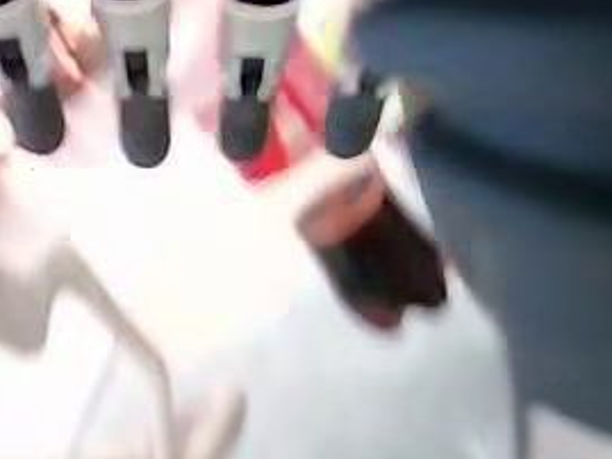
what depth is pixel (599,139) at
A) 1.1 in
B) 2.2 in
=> B)
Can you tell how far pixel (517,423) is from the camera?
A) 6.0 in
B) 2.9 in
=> B)
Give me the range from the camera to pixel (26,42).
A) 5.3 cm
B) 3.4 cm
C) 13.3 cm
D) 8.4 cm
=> C)
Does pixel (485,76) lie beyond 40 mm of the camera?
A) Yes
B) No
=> A)
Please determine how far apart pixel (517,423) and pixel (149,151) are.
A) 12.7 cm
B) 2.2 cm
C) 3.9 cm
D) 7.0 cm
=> A)
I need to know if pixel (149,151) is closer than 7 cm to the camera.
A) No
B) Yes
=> A)
